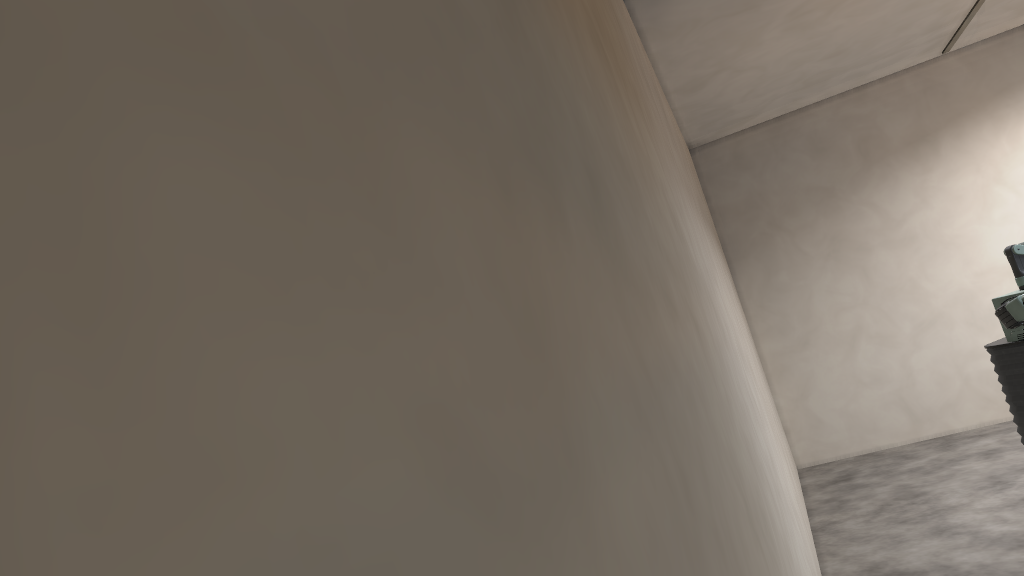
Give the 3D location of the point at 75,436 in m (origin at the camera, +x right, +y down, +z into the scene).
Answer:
(-0.104, 0.035, 0.172)

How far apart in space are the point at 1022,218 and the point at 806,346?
88.69 inches

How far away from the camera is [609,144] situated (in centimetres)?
134.2

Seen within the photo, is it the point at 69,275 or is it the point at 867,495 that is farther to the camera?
the point at 867,495

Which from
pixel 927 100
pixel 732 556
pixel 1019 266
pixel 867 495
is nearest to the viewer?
pixel 732 556

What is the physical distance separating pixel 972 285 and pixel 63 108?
8.062 metres

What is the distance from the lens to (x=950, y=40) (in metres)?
6.637

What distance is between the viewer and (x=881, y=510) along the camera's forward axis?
205.95 inches

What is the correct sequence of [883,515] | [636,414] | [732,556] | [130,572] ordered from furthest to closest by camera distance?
[883,515] > [732,556] > [636,414] > [130,572]

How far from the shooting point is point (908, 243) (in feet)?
23.215

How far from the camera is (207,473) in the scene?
0.676 ft

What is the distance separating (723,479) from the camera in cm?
133.3

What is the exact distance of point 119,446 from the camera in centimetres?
18.3

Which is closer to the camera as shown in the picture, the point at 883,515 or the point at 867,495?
the point at 883,515

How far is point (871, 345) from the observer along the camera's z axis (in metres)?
7.149

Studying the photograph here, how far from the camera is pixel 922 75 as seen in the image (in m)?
7.090

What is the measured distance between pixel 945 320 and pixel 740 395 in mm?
5490

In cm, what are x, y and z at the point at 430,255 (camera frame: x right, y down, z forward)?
(-4.5, -1.8, 40.4)

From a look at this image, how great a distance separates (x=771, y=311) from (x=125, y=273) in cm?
778.1

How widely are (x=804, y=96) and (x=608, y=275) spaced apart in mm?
7003

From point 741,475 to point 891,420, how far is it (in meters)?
6.314

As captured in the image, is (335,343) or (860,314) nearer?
(335,343)

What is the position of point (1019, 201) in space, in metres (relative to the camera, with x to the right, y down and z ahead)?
(4.758, -0.811, 6.786)
